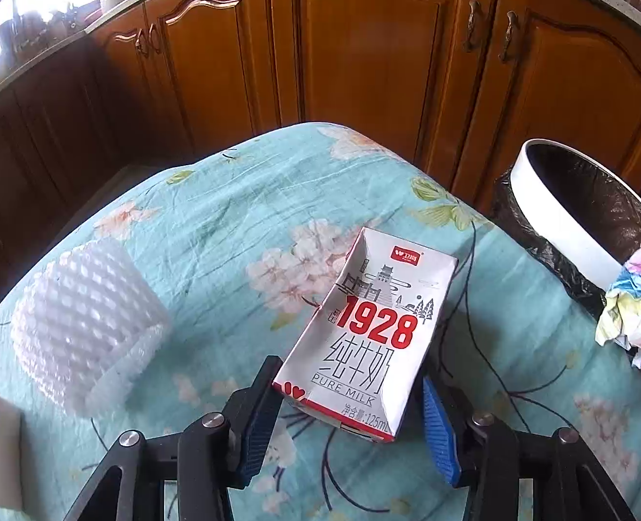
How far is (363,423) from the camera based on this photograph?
0.087 meters

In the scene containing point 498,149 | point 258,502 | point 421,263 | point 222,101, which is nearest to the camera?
point 258,502

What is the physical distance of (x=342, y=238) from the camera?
15.7 cm

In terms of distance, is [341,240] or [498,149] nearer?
[341,240]

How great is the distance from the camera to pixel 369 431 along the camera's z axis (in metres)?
0.085

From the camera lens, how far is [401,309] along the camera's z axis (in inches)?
4.31

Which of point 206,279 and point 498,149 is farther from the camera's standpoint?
point 498,149

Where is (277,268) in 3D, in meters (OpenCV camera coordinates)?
(-0.021, 0.004, 0.149)

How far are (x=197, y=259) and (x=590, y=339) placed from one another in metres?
0.212

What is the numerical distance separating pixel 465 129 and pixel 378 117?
0.606 ft

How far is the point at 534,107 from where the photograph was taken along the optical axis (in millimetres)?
401

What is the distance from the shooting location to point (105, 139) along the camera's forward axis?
1006 millimetres

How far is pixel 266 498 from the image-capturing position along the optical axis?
8.4 cm

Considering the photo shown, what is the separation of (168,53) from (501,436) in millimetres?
1031

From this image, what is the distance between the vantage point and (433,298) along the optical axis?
10.9 centimetres

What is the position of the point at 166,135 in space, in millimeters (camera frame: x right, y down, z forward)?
(-576, -469, 960)

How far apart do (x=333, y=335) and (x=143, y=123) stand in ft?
4.090
